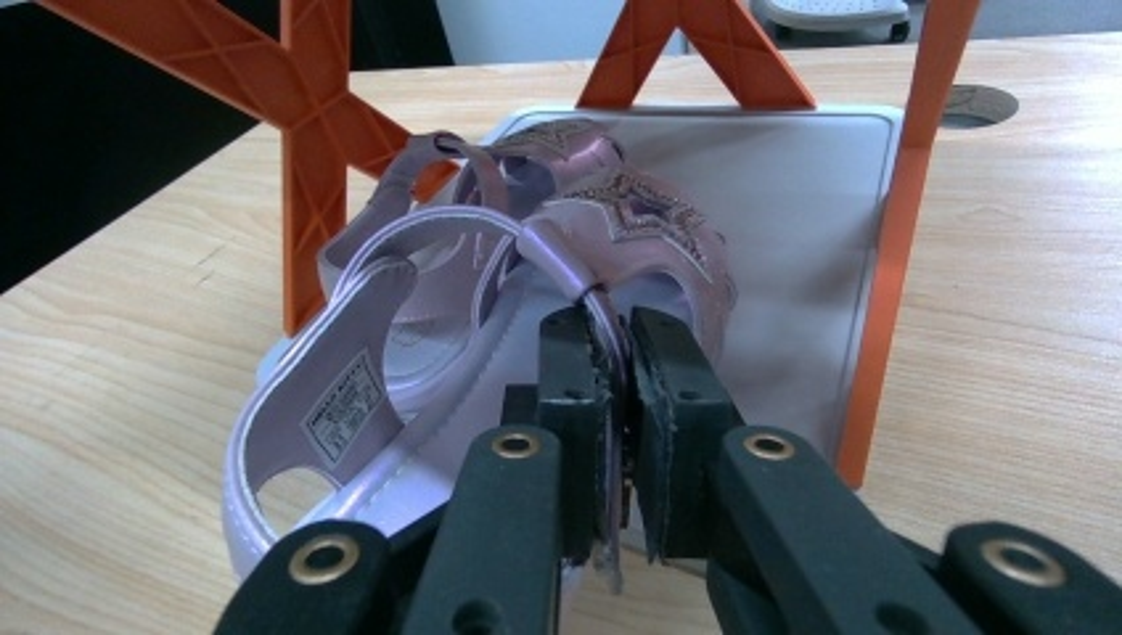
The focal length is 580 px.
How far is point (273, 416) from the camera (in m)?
0.116
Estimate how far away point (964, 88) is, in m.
0.313
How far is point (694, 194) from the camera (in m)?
0.278
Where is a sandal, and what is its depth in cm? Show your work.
Position in the image: (620, 244)
Edges: (226, 468), (696, 213)
Apparent size = √((696 - 226)² + (468 - 213)²) = 535 px
Actual size ≈ 12.5 cm
Depth = focal length · actual size / apparent size = 580 · 12.5 / 535 = 13.6 cm
